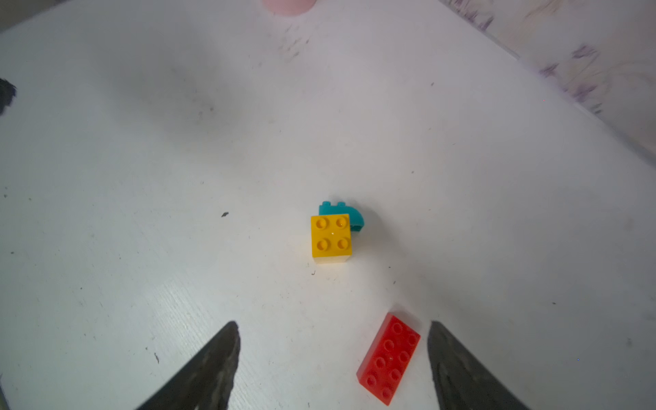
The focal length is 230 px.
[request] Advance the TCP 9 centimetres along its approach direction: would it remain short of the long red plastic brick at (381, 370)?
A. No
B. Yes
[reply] A
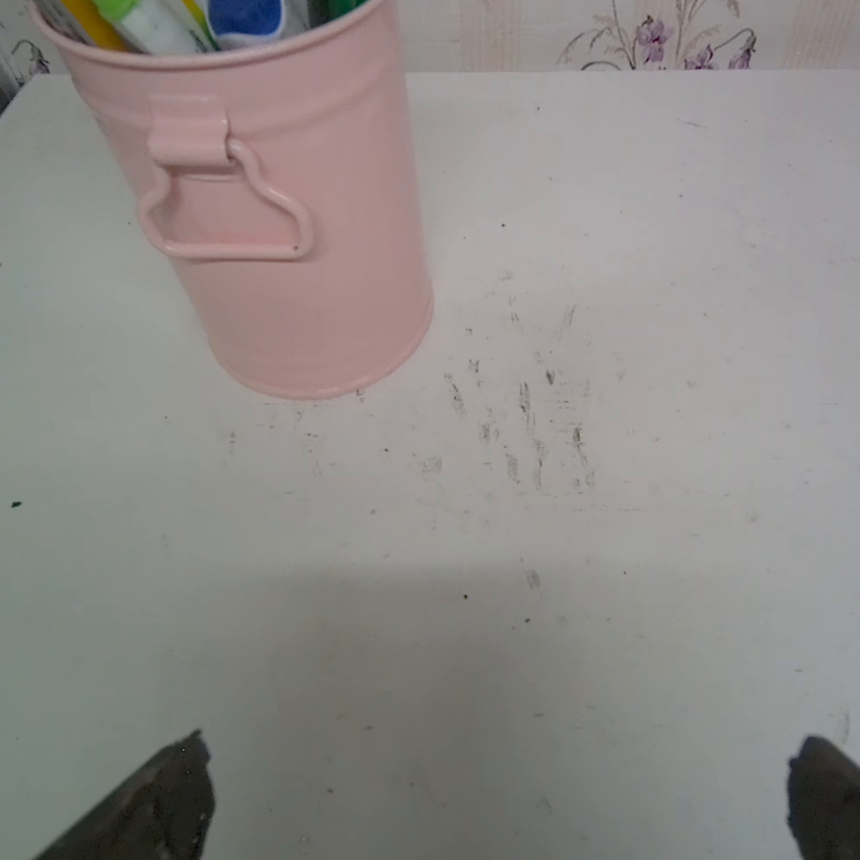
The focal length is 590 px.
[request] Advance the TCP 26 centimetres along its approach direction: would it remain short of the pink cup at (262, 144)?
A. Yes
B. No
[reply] B
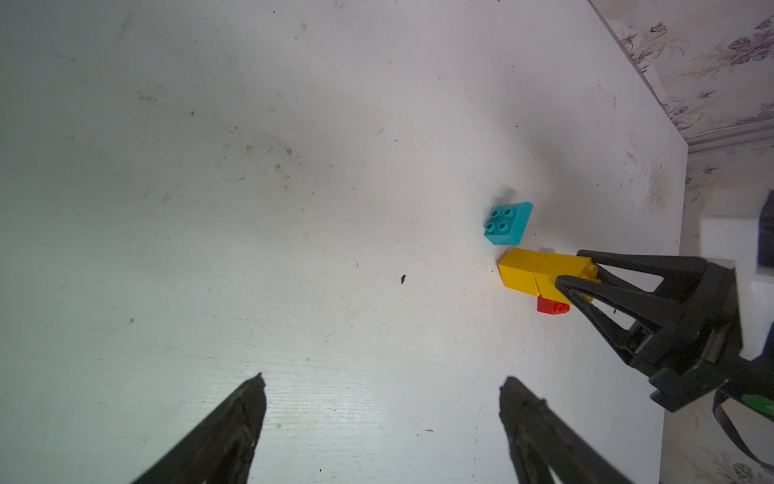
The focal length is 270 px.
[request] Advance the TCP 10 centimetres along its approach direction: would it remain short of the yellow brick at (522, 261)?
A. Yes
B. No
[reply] A
